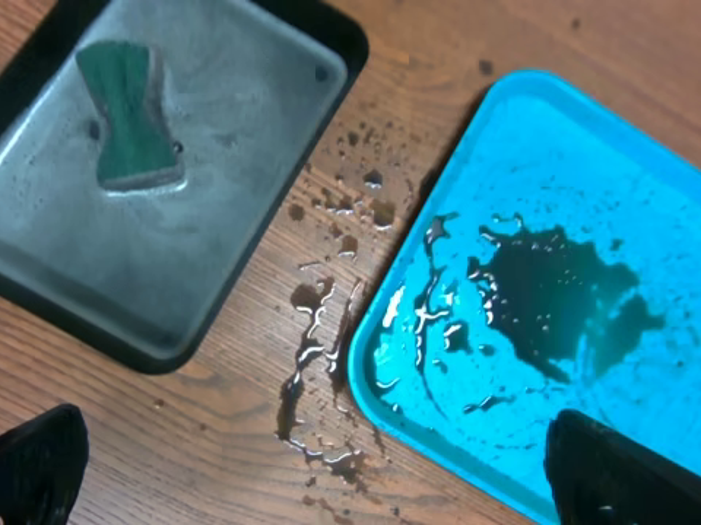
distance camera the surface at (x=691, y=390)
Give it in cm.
38.0 cm
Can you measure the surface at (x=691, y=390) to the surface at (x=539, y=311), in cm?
13.8 cm
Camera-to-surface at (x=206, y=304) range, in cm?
30.5 cm
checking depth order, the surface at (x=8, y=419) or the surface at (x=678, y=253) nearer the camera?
the surface at (x=8, y=419)
